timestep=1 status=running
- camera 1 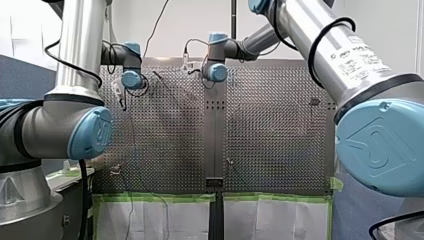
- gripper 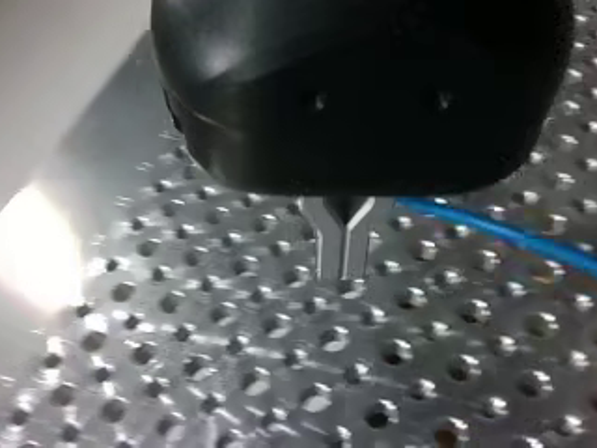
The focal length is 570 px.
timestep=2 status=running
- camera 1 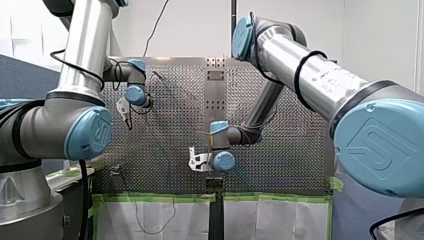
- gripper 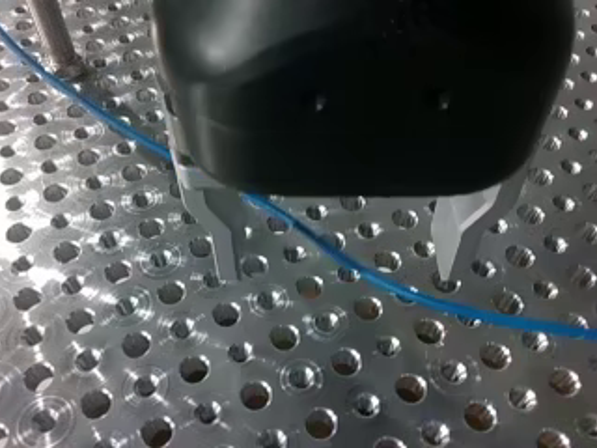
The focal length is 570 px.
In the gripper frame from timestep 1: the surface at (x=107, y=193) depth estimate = 24 cm
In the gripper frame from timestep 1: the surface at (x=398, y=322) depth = 18 cm
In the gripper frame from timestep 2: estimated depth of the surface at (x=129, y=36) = 27 cm
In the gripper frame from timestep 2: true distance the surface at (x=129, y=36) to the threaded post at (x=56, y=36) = 4 cm
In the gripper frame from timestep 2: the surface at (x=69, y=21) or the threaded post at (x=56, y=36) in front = the threaded post at (x=56, y=36)
